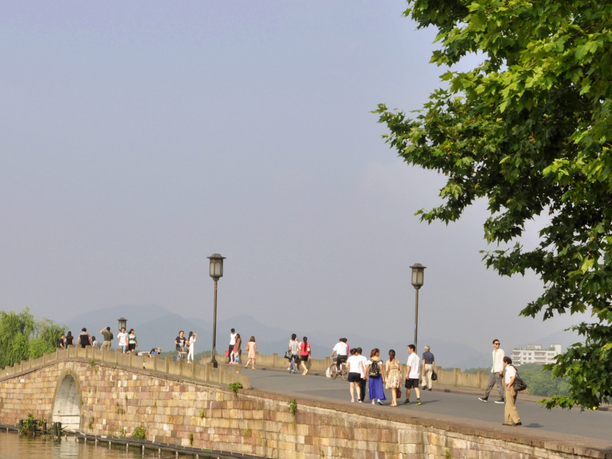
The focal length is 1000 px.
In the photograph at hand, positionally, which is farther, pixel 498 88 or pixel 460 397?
pixel 460 397

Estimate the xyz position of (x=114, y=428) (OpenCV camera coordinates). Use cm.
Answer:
(-711, 743, 3674)

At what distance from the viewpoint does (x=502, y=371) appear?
23897mm

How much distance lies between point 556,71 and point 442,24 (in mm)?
6912

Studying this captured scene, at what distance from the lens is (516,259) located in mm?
16842

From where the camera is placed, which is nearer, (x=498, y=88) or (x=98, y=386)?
(x=498, y=88)

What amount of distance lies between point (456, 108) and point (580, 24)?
817 centimetres

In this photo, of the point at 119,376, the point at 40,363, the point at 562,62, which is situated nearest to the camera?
the point at 562,62

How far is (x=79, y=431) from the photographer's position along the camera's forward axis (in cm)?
4021

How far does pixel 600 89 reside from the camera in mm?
9761

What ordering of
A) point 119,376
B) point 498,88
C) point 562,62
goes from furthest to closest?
1. point 119,376
2. point 498,88
3. point 562,62

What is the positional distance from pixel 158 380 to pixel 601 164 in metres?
25.0

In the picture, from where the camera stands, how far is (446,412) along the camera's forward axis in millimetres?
22889

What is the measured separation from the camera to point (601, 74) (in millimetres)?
9267

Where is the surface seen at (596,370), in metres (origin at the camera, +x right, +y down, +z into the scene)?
(3.57, 1.74, 12.61)

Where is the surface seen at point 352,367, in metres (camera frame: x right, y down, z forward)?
(1.15, 3.40, 24.85)

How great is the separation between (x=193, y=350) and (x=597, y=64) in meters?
29.1

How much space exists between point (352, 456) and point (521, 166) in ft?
28.2

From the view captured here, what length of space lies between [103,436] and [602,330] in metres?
28.0

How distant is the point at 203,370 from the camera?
29991mm

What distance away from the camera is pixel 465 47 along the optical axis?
1640 centimetres

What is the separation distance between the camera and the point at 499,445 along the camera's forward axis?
695 inches

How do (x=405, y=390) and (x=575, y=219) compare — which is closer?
(x=575, y=219)
